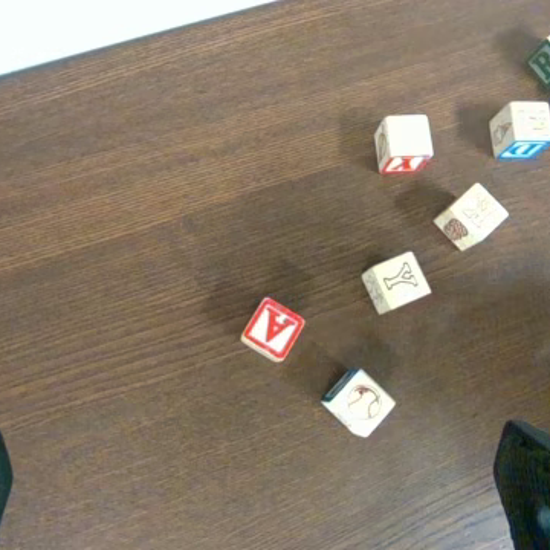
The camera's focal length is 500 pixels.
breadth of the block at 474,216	0.04 m
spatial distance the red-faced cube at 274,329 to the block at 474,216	0.16 m
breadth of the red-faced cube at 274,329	0.03 m
